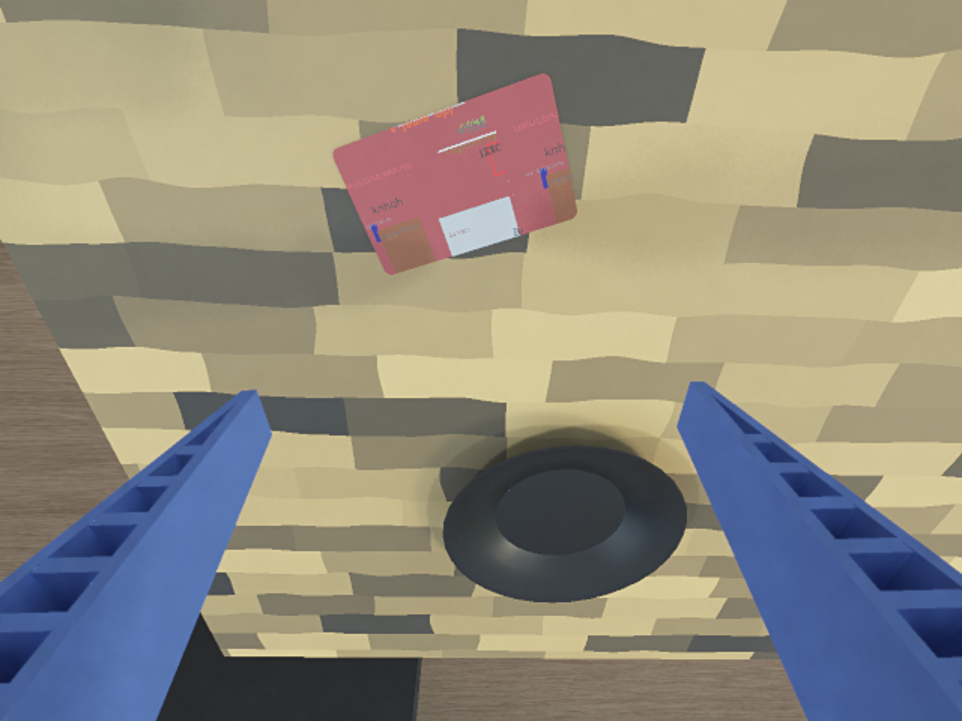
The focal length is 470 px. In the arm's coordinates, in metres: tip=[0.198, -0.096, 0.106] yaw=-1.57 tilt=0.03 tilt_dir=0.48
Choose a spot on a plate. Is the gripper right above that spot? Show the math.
Plate: pixel (564, 523)
Where the gripper would land: (475, 244)
Error right in the picture ≈ 0.053 m
Error up in the picture ≈ -0.179 m
Picture right, in the arm's axes = (cos(yaw), sin(yaw)) = (cos(-1.57), sin(-1.57)) = (0.001, -1.000)
Picture up, in the arm's axes = (-sin(yaw), cos(yaw)) = (1.000, 0.001)
Move = error right × picture right + error up × picture up = 0.053 × (0.001, -1.000) + (-0.179) × (1.000, 0.001) = (-0.179, -0.053) m
New position = tip + move = (0.198, -0.096) + (-0.179, -0.053) = (0.019, -0.149) m
Length of the move = √((-0.179)² + (-0.053)²) = 0.187 m
Lined up (within 0.02 m)? 0.187 ≥ 0.02, so no
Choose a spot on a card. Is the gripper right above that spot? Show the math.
Card: pixel (462, 176)
Where the gripper would land: (475, 244)
Error right in the picture ≈ -0.005 m
Error up in the picture ≈ 0.027 m
Picture right, in the arm's axes = (cos(yaw), sin(yaw)) = (cos(-1.57), sin(-1.57)) = (0.001, -1.000)
Picture up, in the arm's axes = (-sin(yaw), cos(yaw)) = (1.000, 0.001)
Move = error right × picture right + error up × picture up = -0.005 × (0.001, -1.000) + 0.027 × (1.000, 0.001) = (0.027, 0.005) m
New position = tip + move = (0.198, -0.096) + (0.027, 0.005) = (0.225, -0.091) m
Length of the move = √(0.027² + 0.005²) = 0.027 m
Lined up (within 0.02 m)? 0.027 ≥ 0.02, so no
